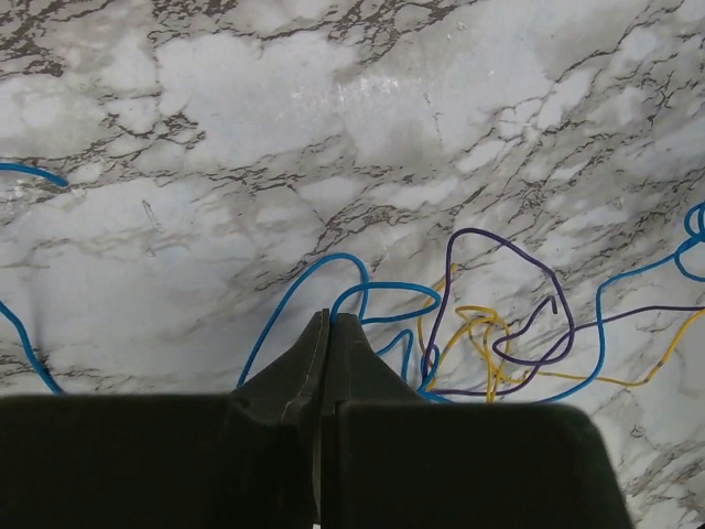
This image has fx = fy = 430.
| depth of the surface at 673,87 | 8 inches |
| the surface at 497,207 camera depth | 7 inches |
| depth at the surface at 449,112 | 7 inches |
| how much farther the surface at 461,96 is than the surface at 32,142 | 2 inches |
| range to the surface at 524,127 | 7 inches |
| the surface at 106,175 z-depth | 5 inches |
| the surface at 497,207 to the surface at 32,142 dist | 7 inches |
